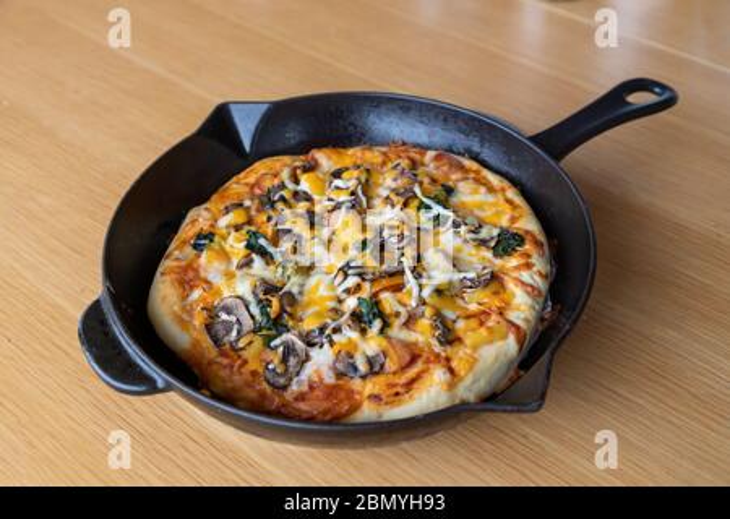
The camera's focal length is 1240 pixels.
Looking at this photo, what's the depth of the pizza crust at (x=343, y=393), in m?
0.672 metres
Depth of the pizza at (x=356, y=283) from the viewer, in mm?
712 millimetres
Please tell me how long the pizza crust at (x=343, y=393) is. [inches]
8.6 inches
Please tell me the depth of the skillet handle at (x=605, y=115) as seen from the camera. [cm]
76.1 centimetres
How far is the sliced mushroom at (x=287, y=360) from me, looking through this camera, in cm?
68.2 centimetres
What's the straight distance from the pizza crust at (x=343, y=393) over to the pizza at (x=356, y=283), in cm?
7.2 centimetres
